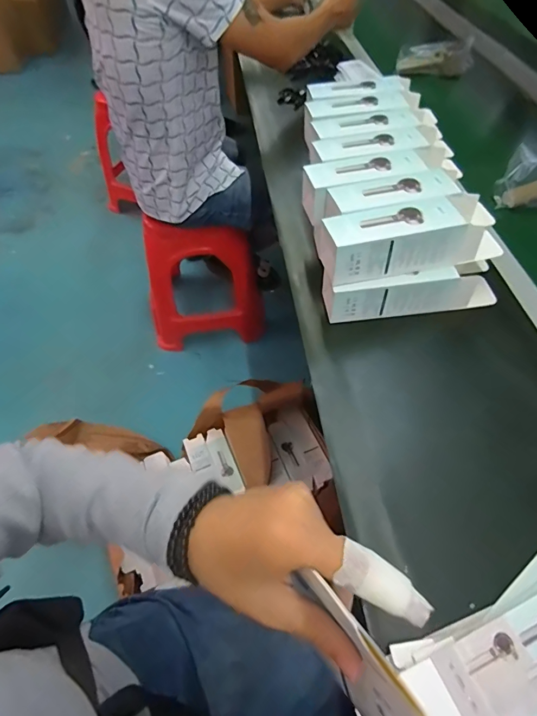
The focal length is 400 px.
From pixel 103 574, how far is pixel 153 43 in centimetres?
111.3

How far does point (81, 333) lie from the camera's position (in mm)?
1899

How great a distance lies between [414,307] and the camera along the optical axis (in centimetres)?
53.9

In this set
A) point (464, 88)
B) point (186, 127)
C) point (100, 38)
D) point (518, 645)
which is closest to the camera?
point (518, 645)

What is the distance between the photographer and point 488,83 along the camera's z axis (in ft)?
3.227

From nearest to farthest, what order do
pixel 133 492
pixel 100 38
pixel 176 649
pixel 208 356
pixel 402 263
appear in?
pixel 133 492, pixel 176 649, pixel 402 263, pixel 100 38, pixel 208 356

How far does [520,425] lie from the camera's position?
1.557 ft

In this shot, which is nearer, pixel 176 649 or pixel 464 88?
pixel 176 649

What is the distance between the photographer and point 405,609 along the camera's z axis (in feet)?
0.597

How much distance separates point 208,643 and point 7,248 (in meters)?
1.904

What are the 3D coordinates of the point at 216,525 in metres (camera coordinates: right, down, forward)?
(-0.030, 0.097, 0.231)

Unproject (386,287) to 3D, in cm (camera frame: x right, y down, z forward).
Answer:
(14.8, -8.8, 50.4)

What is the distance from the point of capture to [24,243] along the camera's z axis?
180.6cm

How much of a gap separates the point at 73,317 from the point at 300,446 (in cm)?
131.4

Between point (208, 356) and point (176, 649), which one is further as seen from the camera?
point (208, 356)

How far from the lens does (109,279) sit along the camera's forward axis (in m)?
1.879

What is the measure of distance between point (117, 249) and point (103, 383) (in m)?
0.656

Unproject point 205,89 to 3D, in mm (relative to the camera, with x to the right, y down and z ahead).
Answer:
(-140, -593, 887)

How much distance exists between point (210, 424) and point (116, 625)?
0.744m

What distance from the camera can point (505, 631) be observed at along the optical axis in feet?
1.044

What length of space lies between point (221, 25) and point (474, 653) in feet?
3.143

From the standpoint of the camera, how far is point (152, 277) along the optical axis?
124.5cm

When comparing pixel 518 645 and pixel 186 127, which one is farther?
pixel 186 127
